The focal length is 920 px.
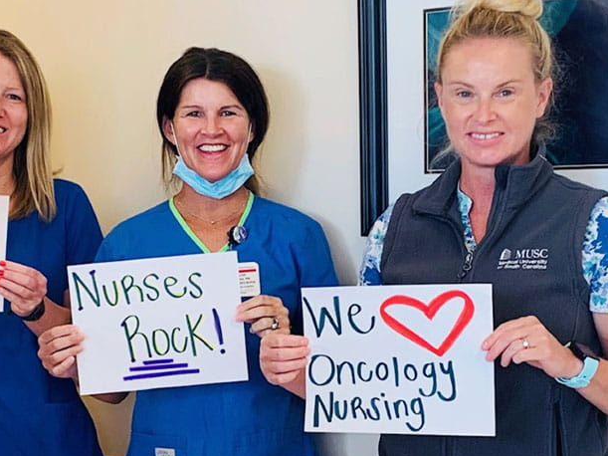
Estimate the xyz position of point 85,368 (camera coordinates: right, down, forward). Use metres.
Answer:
(-0.37, 0.24, 1.55)

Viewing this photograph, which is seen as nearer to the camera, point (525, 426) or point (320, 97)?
point (525, 426)

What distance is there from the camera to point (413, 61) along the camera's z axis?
169 centimetres

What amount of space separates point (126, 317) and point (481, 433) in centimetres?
61

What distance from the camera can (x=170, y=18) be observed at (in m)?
1.94

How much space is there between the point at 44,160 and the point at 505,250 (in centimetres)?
88

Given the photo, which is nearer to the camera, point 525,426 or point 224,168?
point 525,426

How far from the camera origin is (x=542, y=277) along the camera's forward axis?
1333mm

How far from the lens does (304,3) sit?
180 cm

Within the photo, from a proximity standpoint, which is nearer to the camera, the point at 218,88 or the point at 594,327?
the point at 594,327

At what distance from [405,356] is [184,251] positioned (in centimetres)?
46

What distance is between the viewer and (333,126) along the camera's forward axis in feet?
5.87

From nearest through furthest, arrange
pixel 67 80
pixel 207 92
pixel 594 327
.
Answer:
pixel 594 327 < pixel 207 92 < pixel 67 80

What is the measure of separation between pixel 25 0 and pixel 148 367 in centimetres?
101

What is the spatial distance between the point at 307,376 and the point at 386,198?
431 mm

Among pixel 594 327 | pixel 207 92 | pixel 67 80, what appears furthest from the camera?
pixel 67 80

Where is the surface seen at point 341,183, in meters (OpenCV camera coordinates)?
(0.07, -0.09, 1.79)

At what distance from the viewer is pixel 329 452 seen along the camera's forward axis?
1.82 m

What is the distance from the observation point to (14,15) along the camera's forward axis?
2108 millimetres

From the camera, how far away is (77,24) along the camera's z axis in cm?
204

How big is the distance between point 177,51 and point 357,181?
49 centimetres

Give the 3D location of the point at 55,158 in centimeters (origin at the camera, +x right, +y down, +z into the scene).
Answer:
(-57, -16, 210)

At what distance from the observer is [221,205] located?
1.67 m
